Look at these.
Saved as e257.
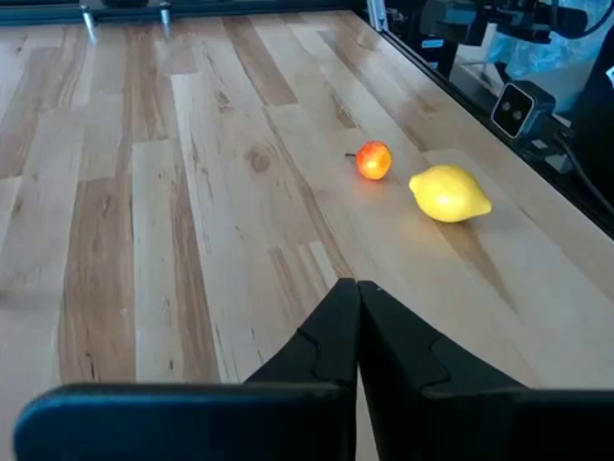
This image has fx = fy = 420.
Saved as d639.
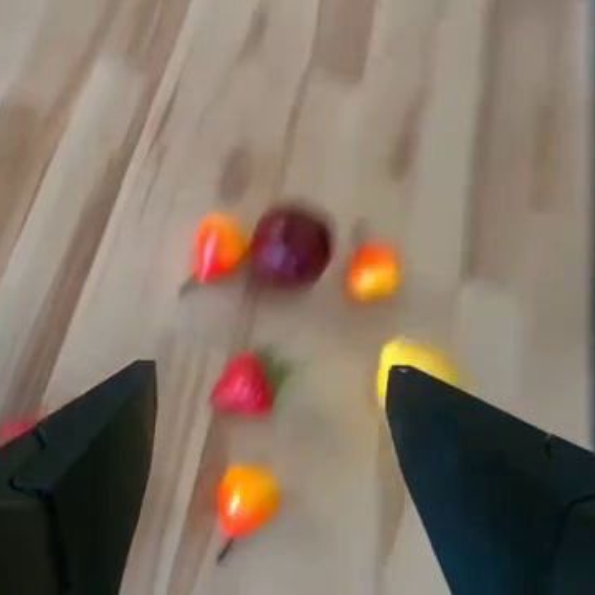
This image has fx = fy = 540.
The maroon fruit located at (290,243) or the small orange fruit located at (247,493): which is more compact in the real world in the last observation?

The small orange fruit.

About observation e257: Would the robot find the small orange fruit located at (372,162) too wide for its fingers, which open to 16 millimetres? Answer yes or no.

Yes.

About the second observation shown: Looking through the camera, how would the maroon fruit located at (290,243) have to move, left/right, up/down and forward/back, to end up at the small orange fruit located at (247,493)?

Left: 24 millimetres, down: 122 millimetres and back: 31 millimetres.

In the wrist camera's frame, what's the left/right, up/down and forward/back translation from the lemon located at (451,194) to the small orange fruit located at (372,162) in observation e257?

Left: 53 millimetres, up: 32 millimetres and forward: 44 millimetres.

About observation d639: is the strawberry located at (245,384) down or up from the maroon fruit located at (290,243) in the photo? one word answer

Down.

